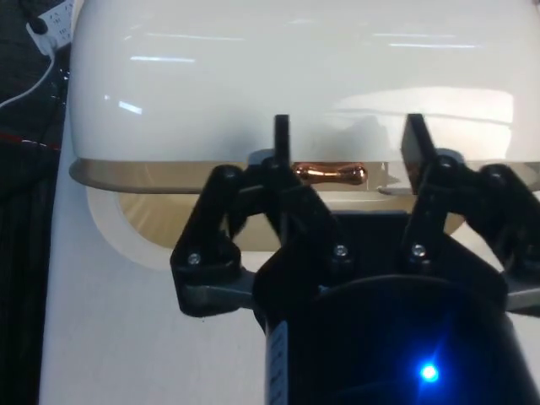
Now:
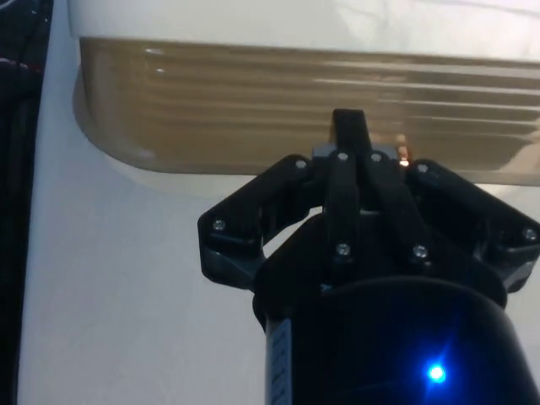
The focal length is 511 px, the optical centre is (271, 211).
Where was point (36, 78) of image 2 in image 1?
[56, 156]
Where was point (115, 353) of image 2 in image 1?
out of view
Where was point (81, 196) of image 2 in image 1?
[91, 270]
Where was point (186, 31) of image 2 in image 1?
[161, 154]
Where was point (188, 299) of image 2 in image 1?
[189, 363]
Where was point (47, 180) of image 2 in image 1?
[61, 257]
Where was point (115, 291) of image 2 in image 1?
[121, 357]
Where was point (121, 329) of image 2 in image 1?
[128, 393]
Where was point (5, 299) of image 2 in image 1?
[24, 367]
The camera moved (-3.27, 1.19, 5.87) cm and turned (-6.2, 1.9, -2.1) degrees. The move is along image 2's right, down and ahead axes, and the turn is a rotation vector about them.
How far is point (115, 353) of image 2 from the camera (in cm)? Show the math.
Same point in image 1: out of view, so can't triangulate
Depth: about 60.0 cm
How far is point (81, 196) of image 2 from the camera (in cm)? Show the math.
Same point in image 1: (91, 270)
Lens distortion: small
Corrected for the turn = (91, 270) rotated by (6.2, -1.9, 2.1) degrees = (72, 208)
Shift in y = 208 - 196 = 12 px
Pixels from centre = 208 - 211 = -3 px
Depth = (focal length * move down - pixels from centre * move ahead) / shift = (511 * 1.19 - (-3) * 5.87) / 12 = (608.09 - (-17.61)) / 12 = 625.7 / 12 = 52.1 cm
